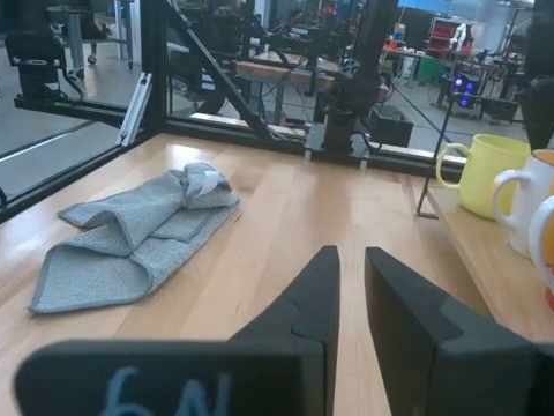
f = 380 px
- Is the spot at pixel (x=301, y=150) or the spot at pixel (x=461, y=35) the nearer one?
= spot at pixel (x=301, y=150)
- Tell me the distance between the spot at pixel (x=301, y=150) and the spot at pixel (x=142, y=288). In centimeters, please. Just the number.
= 46.0
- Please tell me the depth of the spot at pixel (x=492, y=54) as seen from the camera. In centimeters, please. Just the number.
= 313.7
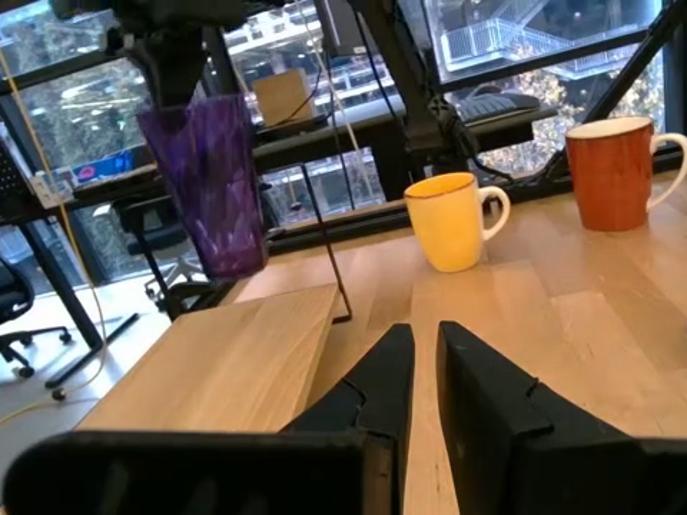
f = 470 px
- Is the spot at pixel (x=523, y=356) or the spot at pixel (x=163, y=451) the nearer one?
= spot at pixel (x=163, y=451)
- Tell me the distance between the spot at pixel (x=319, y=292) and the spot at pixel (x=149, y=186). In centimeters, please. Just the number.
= 173.8
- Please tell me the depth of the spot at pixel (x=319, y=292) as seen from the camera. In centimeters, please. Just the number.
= 49.5
